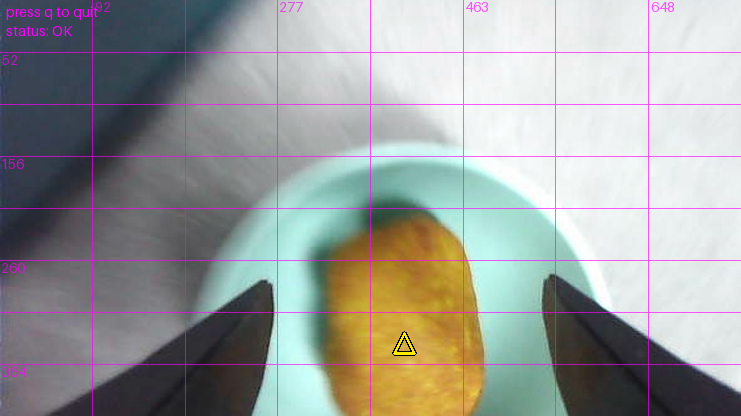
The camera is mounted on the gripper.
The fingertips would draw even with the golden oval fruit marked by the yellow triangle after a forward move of 3.5 centimeters.
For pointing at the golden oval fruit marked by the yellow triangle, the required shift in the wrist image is down.
